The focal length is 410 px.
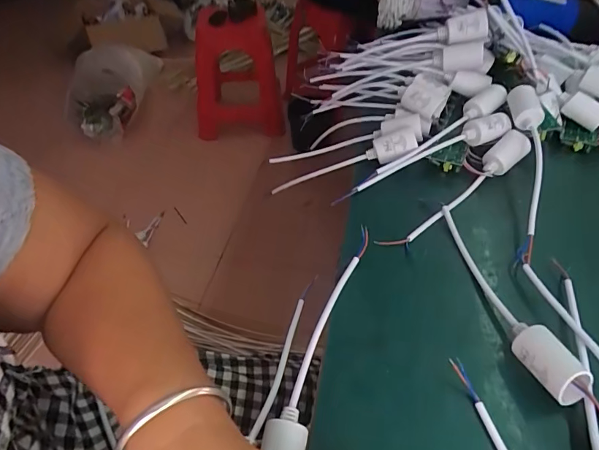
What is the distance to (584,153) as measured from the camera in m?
0.46

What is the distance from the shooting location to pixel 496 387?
10.89 inches

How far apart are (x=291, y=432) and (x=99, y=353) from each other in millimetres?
124

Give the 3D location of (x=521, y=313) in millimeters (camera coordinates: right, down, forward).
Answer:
(176, 70, 324)

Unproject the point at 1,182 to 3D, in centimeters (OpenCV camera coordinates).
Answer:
(-16.1, -2.3, 22.1)

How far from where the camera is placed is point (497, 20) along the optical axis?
0.48m

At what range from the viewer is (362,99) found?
57.3cm

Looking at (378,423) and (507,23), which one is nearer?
(378,423)

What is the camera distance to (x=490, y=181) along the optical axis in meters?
0.42

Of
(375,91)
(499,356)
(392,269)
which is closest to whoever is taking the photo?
(499,356)

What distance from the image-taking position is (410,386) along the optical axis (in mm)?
276

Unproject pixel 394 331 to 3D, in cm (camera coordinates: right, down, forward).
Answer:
(7.1, 7.9, 30.5)

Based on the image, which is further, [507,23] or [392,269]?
[507,23]

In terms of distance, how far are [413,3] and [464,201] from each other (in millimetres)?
480

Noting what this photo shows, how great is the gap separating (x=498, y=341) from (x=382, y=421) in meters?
0.11

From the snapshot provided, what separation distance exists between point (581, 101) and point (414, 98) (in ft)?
0.60

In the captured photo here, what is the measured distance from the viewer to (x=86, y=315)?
0.25 m

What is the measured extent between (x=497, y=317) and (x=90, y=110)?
2042 millimetres

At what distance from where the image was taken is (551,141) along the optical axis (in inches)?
18.01

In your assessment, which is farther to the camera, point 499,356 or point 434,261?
point 434,261

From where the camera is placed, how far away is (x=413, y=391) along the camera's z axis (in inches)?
10.77

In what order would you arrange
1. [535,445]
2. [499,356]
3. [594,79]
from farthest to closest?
[594,79], [499,356], [535,445]

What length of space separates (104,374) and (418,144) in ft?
1.18
